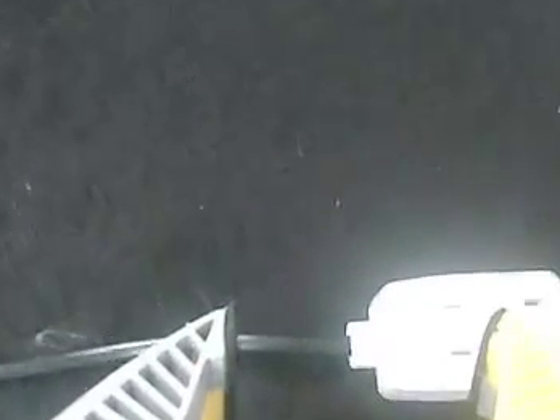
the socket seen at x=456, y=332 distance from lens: 18.3 centimetres
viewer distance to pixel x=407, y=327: 18.7 centimetres
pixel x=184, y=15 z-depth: 24.2 centimetres
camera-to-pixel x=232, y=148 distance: 22.2 centimetres
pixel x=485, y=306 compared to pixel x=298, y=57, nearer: Pixel x=485, y=306
